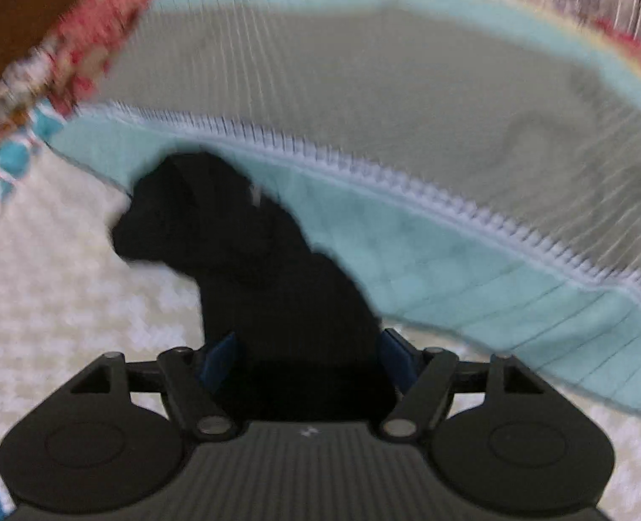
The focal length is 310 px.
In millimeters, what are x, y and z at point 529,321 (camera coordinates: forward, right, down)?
(88, 71, 20)

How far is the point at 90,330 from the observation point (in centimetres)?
12.5

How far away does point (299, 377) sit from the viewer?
0.329 feet

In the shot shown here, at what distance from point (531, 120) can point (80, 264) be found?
243 mm

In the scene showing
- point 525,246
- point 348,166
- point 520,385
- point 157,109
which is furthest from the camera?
point 157,109

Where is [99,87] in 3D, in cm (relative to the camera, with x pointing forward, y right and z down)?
(20.8, -20.5, -16.4)

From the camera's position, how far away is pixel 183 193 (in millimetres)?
125

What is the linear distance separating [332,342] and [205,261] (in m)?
0.06

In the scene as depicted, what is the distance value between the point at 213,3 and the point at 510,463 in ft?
1.05

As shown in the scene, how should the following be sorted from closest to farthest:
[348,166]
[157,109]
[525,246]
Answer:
[525,246], [348,166], [157,109]

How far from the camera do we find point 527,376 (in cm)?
6.8

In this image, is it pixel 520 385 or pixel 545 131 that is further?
pixel 545 131

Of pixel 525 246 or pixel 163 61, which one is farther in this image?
pixel 163 61

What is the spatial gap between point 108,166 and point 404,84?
0.19 m

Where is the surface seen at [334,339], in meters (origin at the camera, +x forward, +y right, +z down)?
(0.108, 0.005, 0.027)

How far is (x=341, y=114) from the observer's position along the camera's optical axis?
0.12 meters

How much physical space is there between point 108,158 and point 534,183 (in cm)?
24.0

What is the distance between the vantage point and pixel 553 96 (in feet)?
0.32

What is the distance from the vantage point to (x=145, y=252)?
13.0 centimetres

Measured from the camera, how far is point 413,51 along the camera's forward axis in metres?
0.12

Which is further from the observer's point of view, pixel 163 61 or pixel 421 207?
pixel 163 61

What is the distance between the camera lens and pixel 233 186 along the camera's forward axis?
12.5cm

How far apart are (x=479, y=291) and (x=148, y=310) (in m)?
0.14
